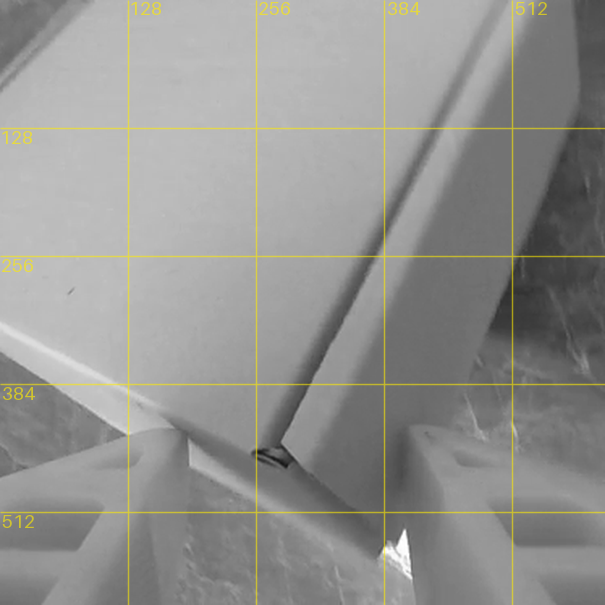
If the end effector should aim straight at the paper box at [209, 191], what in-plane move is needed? 1.5 cm to the left, then 2.8 cm up
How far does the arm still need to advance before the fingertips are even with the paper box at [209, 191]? 3.3 cm
